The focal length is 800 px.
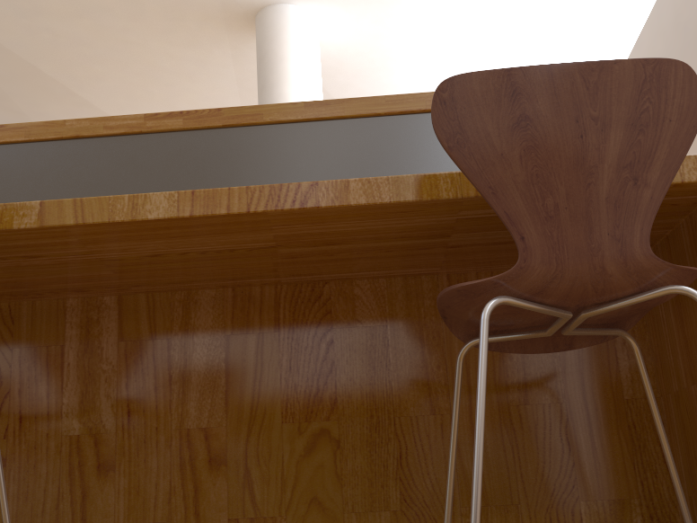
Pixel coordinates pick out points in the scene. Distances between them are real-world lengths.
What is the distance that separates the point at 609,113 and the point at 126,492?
46.1 inches

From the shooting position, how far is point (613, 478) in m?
1.61

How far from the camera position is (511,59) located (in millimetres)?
5763

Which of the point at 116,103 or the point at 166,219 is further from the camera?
the point at 116,103

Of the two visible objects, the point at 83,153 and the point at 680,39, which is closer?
the point at 83,153

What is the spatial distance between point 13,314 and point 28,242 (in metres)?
0.43

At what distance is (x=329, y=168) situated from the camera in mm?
1872

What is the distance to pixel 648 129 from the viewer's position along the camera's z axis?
116 cm

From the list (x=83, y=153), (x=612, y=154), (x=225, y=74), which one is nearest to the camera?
(x=612, y=154)

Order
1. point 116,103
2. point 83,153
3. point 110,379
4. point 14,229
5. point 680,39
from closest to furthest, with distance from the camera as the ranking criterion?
1. point 14,229
2. point 110,379
3. point 83,153
4. point 680,39
5. point 116,103

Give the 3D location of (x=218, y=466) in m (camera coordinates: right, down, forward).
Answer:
(-0.27, 0.42, 1.63)

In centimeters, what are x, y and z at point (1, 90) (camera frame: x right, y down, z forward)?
(-298, -147, 672)

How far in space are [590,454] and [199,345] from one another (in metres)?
0.84

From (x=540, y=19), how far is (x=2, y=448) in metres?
4.59

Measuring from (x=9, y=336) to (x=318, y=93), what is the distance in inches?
146

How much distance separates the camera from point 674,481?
1.34 m

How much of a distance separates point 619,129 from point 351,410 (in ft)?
2.64

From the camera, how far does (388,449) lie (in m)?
1.64

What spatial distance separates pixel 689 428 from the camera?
1520 mm

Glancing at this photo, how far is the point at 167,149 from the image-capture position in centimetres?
189

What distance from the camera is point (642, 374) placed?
4.51 ft

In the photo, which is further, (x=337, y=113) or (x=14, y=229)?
(x=337, y=113)

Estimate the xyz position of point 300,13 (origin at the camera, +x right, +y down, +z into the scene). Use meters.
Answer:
(-0.32, -1.62, 5.24)
